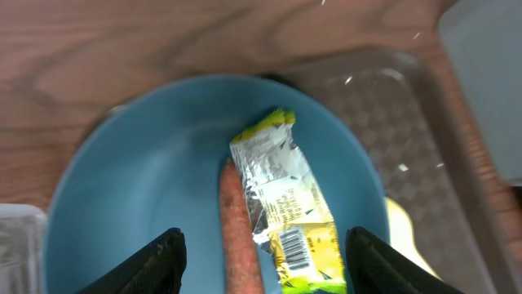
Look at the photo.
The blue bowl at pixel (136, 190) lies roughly 13 cm from the fingertips.
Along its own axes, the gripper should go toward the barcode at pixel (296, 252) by 2 cm right and 7 cm down.
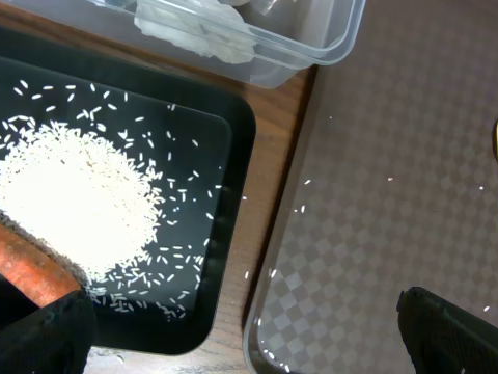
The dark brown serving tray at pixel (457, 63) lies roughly 35 cm from the fingertips.
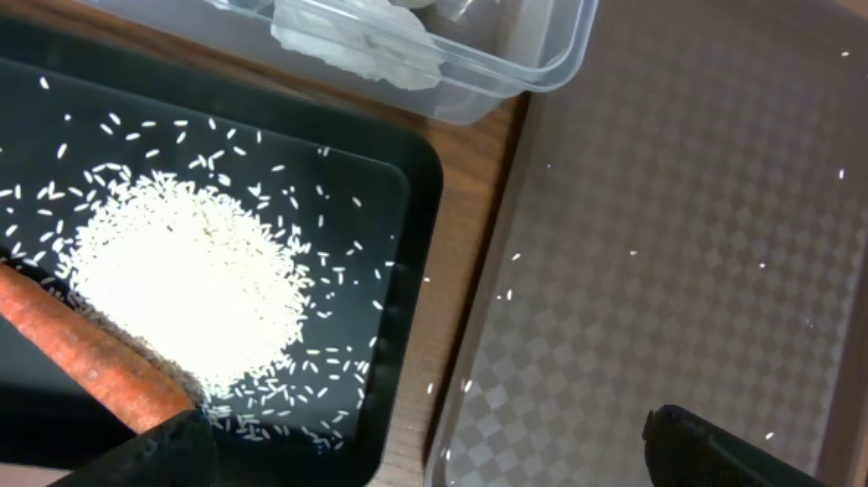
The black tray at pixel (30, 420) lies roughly 24 cm from the fingertips.
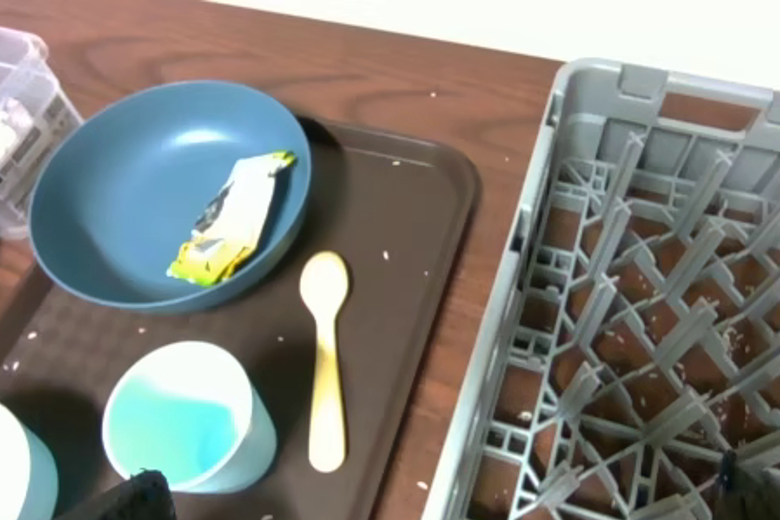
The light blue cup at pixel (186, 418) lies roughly 27 cm from the fingertips.
